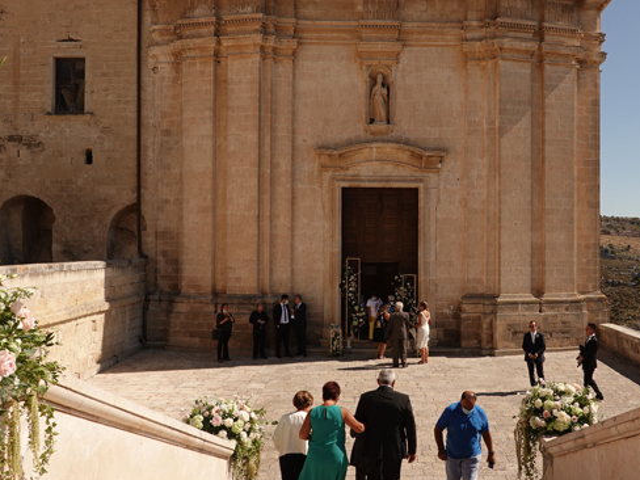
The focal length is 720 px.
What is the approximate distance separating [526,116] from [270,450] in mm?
10925

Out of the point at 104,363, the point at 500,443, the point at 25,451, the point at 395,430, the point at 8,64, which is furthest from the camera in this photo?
the point at 8,64

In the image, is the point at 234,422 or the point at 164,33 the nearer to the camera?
the point at 234,422

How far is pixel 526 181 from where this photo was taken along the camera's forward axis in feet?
57.3

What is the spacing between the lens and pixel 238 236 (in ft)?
58.6

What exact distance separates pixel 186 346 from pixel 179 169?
178 inches

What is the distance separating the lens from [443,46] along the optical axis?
17.7 metres

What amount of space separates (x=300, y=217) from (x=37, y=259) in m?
9.55

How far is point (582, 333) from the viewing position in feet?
57.6

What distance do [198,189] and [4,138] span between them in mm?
7012

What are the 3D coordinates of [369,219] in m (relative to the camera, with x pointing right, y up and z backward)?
(1.26, 0.52, -18.28)

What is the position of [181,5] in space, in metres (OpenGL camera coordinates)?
(-3.53, 6.04, -18.99)

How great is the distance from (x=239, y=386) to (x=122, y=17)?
39.4 feet

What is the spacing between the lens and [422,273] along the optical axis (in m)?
17.7

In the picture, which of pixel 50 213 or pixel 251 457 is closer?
pixel 251 457

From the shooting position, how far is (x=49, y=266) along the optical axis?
13.8 m

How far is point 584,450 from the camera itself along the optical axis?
22.7ft

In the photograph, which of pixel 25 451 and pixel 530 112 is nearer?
pixel 25 451

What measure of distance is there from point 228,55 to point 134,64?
4048 mm

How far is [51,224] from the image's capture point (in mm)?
22895

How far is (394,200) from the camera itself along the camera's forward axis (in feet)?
59.5

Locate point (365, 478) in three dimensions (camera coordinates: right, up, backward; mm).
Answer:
(480, -2491, -7544)

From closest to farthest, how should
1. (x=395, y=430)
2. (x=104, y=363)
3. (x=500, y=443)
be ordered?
1. (x=395, y=430)
2. (x=500, y=443)
3. (x=104, y=363)
